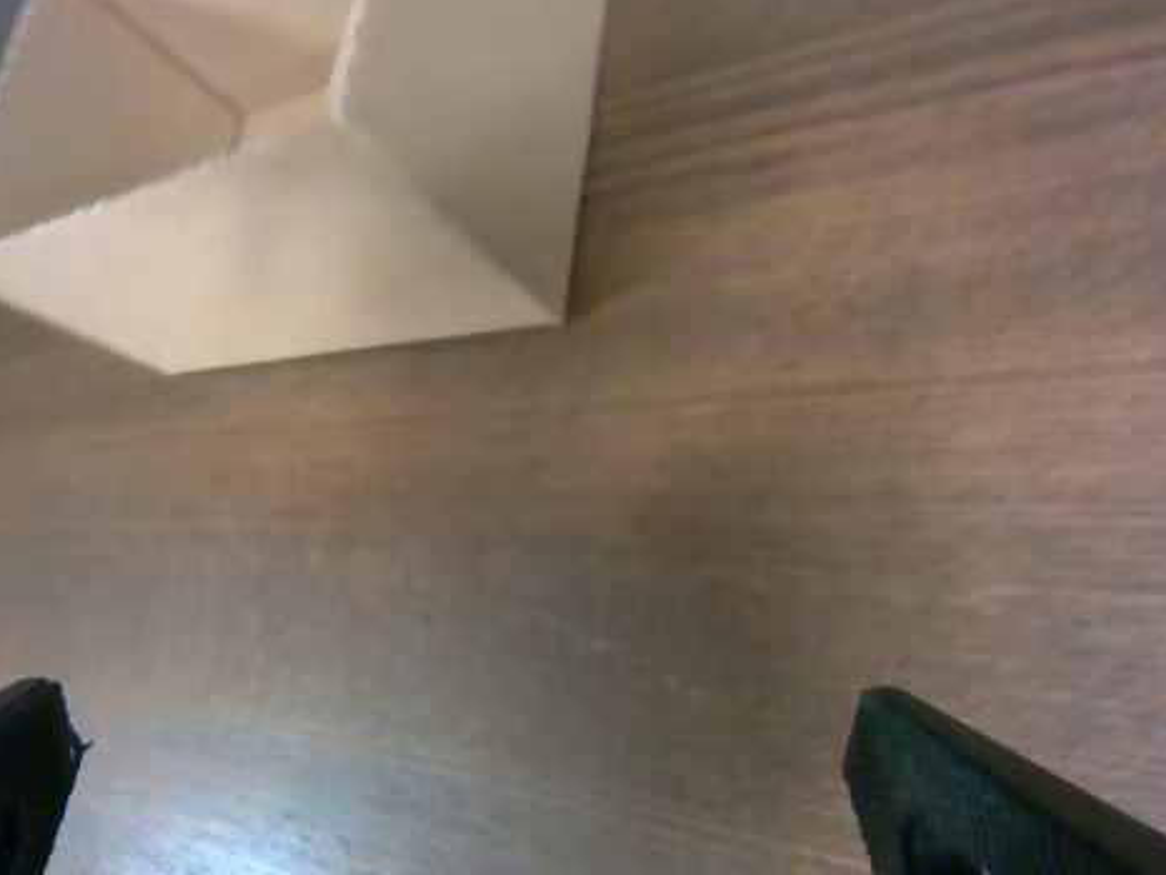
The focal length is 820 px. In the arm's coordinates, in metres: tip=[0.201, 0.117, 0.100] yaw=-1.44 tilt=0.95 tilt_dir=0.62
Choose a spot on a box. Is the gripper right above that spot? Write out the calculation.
Box: at (266, 183)
Where the gripper would land: (741, 729)
Gap right in the image ≈ -0.067 m
Gap up in the image ≈ 0.117 m
Image right, in the arm's axes = (cos(yaw), sin(yaw)) = (cos(-1.44), sin(-1.44)) = (0.130, -0.991)
Image up, in the arm's axes = (-sin(yaw), cos(yaw)) = (0.991, 0.130)
Move = gap right × image right + gap up × image up = -0.067 × (0.130, -0.991) + 0.117 × (0.991, 0.130) = (0.107, 0.082) m
Goal = tip + move = (0.201, 0.117) + (0.107, 0.082) = (0.308, 0.199) m
Length of the move = √(0.107² + 0.082²) = 0.135 m
Lined up (within 0.02 m)? 0.135 ≥ 0.02, so no
